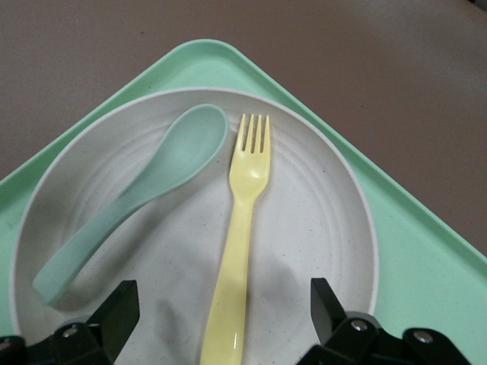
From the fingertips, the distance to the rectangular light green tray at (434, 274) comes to 5.1 inches.
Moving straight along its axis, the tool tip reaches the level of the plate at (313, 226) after 0.9 inches.
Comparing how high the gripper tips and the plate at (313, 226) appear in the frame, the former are lower.
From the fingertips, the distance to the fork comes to 1.2 inches.
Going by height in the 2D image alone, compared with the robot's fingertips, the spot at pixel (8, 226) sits higher.
